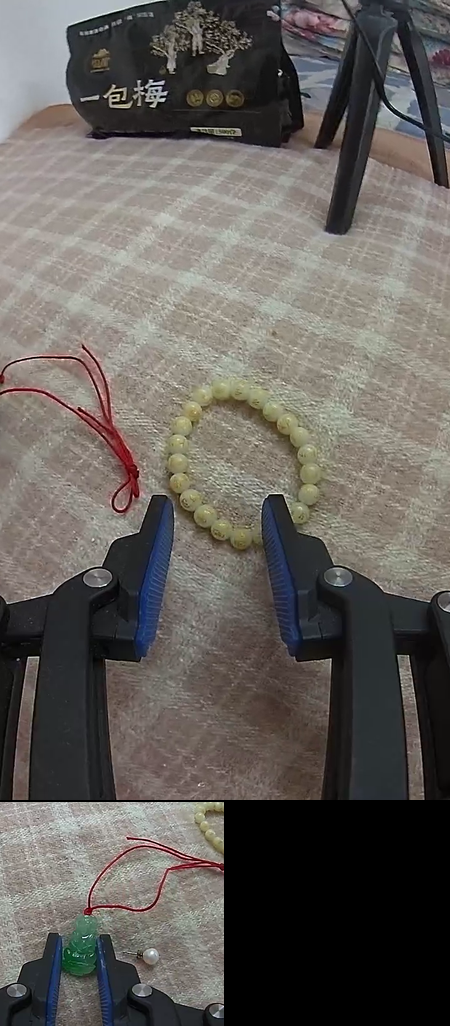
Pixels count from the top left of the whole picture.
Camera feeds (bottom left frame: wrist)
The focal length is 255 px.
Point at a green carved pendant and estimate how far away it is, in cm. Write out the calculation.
Position in the image: (81, 946)
Edge pixels: (77, 976), (83, 915)
Span in the image = √((83 - 77)² + (976 - 915)²) = 61 px
Physical span ≈ 3.0 cm
Distance = focal length × physical span / span in the image = 255 × 3.0 / 61 = 12.5 cm
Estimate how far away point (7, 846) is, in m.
0.14
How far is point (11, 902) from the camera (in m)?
0.13
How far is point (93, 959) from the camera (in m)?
0.11
